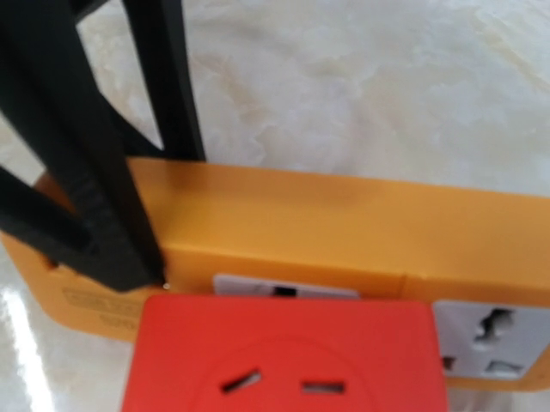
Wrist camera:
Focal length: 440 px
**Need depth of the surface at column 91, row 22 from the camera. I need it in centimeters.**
21.9 cm

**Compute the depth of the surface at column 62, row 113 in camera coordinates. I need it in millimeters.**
63 mm

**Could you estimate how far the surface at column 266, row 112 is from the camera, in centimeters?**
18.8 cm

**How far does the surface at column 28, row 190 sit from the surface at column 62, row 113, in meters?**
0.034 m

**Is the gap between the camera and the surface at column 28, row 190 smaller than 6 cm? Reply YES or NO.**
NO

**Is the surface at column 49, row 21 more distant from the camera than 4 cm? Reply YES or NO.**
YES

